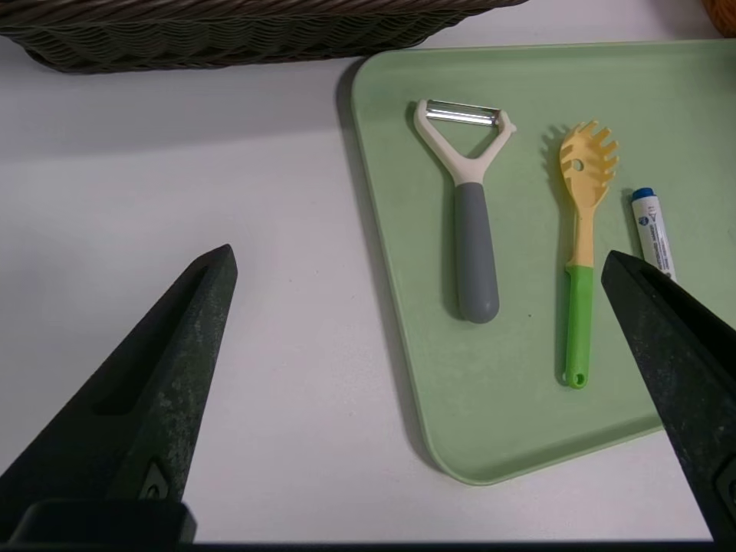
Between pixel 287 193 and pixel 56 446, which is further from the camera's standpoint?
pixel 287 193

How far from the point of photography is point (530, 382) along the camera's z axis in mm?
301

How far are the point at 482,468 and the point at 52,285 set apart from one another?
0.833ft

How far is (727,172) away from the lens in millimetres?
373

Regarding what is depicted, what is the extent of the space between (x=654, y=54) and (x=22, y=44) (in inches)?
16.42

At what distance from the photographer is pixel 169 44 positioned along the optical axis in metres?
0.26

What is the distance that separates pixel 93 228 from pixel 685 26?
1.530 feet

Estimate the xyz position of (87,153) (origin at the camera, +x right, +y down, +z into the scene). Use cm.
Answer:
(-15.5, -6.7, 27.4)

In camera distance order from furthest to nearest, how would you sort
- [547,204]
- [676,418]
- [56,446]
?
1. [547,204]
2. [676,418]
3. [56,446]

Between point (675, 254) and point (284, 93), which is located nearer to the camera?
point (284, 93)

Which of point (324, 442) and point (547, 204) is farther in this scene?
point (547, 204)

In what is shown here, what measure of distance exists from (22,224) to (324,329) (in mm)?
167

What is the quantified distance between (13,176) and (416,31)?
0.24 meters

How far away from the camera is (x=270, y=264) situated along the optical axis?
28.3 centimetres

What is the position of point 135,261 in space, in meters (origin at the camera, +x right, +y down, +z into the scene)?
(-0.125, -0.008, 0.268)

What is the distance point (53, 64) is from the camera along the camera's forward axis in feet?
0.86

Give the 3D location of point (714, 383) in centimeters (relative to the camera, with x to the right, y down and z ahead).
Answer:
(5.8, 1.8, 8.0)

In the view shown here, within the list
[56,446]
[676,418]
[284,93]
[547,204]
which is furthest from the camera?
[547,204]

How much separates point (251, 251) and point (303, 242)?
0.097 feet

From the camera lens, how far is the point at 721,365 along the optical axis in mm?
83

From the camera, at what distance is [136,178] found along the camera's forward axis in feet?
0.91

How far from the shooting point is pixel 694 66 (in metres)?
0.39

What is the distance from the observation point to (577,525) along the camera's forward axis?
0.29 m
